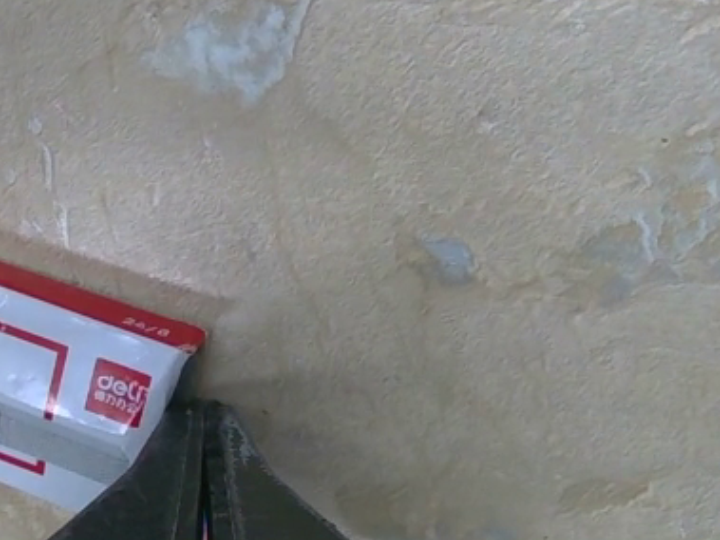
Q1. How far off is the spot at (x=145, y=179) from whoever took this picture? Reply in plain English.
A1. The z-distance from the camera to the spot at (x=145, y=179) is 13.5 cm.

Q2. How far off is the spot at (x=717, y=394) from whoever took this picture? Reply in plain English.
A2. The z-distance from the camera to the spot at (x=717, y=394) is 14.1 cm.

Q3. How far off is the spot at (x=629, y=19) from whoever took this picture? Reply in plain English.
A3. The z-distance from the camera to the spot at (x=629, y=19) is 12.5 cm.

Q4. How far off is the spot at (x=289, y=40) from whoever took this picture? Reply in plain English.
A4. The z-distance from the camera to the spot at (x=289, y=40) is 12.8 cm.

